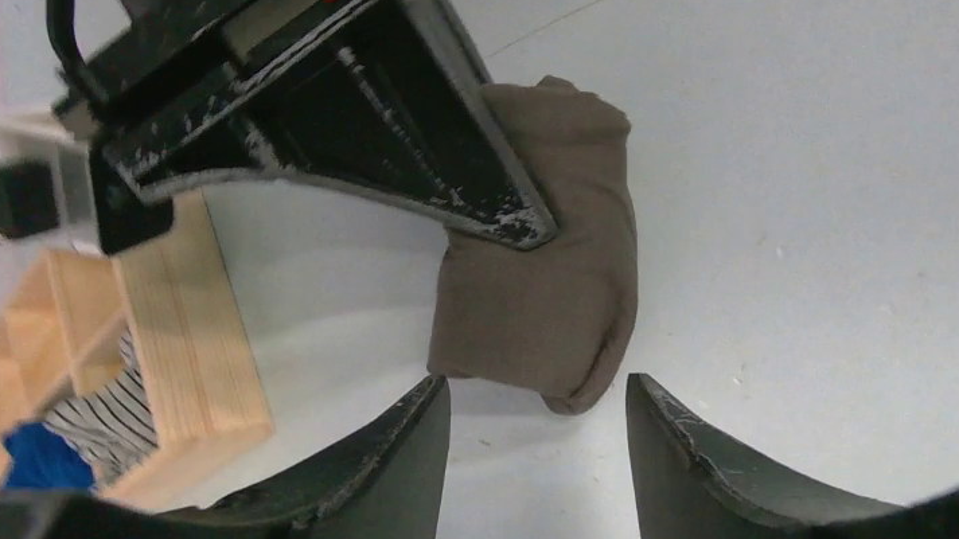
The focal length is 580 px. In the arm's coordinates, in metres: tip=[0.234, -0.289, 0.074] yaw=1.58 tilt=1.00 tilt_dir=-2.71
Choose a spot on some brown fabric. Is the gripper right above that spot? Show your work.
Brown fabric: pixel (533, 327)
Spot straight below the gripper: (635, 371)
Error right in the image ~ -0.020 m
Error up in the image ~ 0.015 m
Image right, in the arm's axes = (cos(yaw), sin(yaw)) = (cos(1.58), sin(1.58)) = (-0.009, 1.000)
Image up, in the arm's axes = (-sin(yaw), cos(yaw)) = (-1.000, -0.009)
Move = error right * image right + error up * image up = -0.020 * (-0.009, 1.000) + 0.015 * (-1.000, -0.009) = (-0.015, -0.020) m
New position = tip + move = (0.234, -0.289) + (-0.015, -0.020) = (0.219, -0.309) m
Distance to move = sqrt((-0.015)**2 + (-0.020)**2) = 0.025 m
Lined up (within 0.02 m)? 0.025 >= 0.02, so no
